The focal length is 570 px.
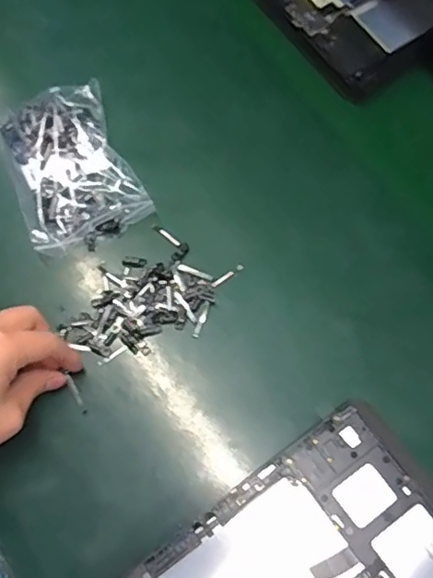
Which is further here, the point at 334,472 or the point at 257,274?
the point at 257,274

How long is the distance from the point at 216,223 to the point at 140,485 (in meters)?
0.208

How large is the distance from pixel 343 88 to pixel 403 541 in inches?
14.20

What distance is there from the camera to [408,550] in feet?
1.143

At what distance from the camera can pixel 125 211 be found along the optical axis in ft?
1.486

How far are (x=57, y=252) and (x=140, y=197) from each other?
77 millimetres

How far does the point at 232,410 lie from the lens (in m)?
0.403

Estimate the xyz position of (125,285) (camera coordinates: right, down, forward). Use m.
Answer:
(-0.069, -0.002, 0.434)

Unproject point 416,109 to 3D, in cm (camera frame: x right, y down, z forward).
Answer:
(18.1, -16.1, 52.9)

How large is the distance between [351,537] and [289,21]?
0.421 meters

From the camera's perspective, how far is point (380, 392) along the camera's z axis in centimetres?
40.2

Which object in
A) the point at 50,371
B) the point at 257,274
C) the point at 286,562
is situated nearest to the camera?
the point at 286,562

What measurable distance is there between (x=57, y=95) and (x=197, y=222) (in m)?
0.159

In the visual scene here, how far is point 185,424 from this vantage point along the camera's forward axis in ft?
1.318

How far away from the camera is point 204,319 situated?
427 mm

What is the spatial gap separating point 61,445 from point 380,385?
0.231 meters

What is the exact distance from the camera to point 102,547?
1.209ft

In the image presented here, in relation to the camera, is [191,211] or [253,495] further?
[191,211]

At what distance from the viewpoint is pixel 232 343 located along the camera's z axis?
1.385ft

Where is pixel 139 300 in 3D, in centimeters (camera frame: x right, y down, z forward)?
(-5.8, 0.9, 42.7)

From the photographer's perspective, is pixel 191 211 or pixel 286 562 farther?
pixel 191 211

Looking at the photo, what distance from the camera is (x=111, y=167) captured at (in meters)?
0.470

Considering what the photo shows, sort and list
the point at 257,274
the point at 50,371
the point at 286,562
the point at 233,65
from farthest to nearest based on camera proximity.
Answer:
the point at 233,65 > the point at 257,274 > the point at 50,371 > the point at 286,562
